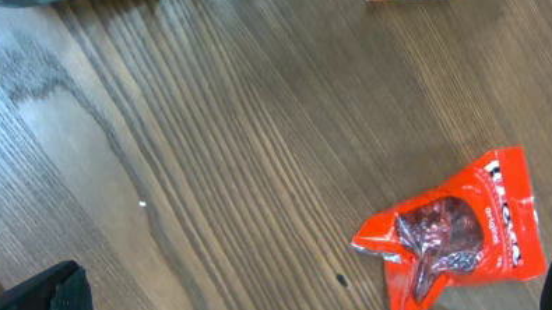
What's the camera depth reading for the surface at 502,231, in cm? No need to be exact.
The depth is 35 centimetres.
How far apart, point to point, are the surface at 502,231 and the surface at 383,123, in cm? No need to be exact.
Around 13 centimetres, point to point.
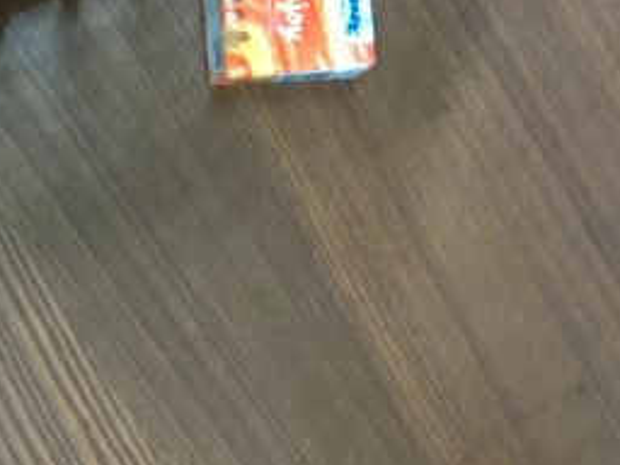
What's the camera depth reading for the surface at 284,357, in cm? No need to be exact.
The depth is 38 centimetres.
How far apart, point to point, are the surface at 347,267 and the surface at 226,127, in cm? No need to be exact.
Around 9 centimetres, point to point.
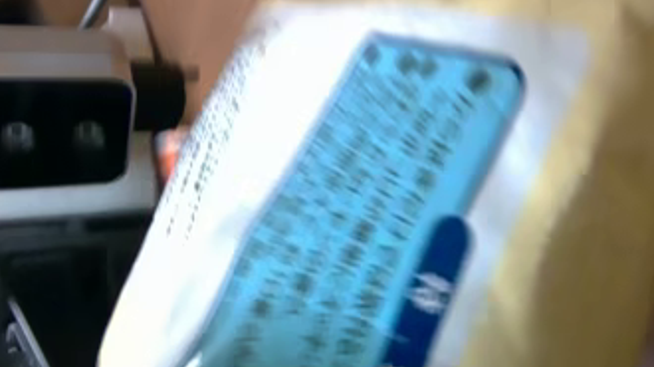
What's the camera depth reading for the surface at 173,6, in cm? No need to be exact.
The depth is 57 centimetres.
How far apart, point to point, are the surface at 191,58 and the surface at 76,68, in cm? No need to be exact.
Around 39 centimetres, point to point.
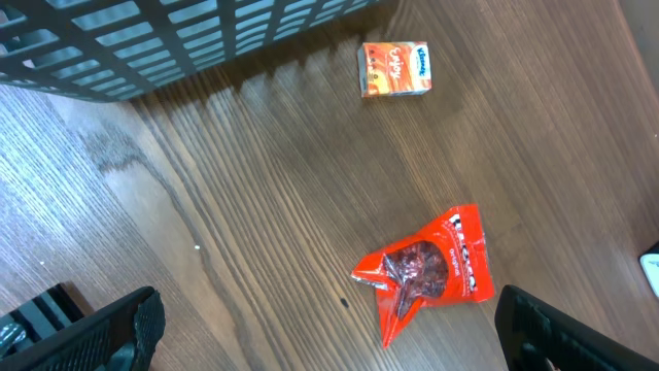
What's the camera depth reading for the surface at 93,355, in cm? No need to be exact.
The depth is 7 centimetres.
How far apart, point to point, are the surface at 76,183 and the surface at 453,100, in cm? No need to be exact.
Around 40 centimetres, point to point.
